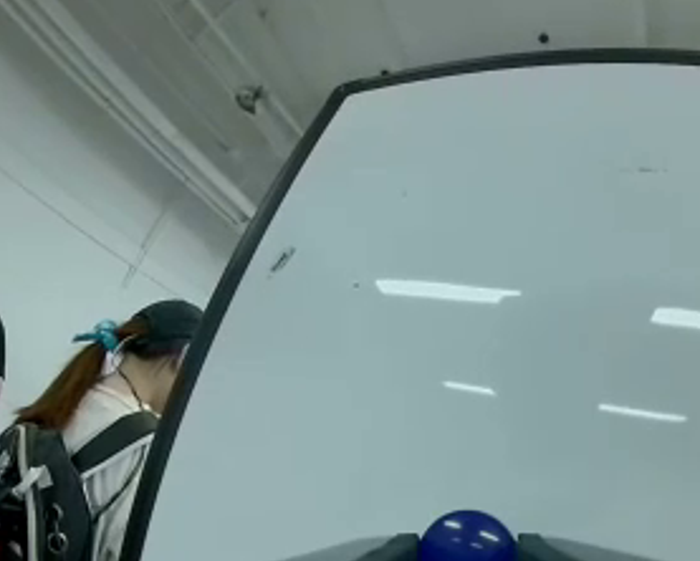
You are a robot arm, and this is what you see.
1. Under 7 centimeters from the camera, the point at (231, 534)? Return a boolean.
False
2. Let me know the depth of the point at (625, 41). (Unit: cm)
About 159.9 centimeters.
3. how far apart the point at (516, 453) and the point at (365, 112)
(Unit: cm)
It's about 30.2 centimeters.
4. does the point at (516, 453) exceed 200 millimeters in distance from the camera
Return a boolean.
False
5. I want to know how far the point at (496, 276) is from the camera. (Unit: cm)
Its depth is about 17.4 centimeters.
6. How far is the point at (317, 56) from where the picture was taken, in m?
About 2.579 meters from the camera.
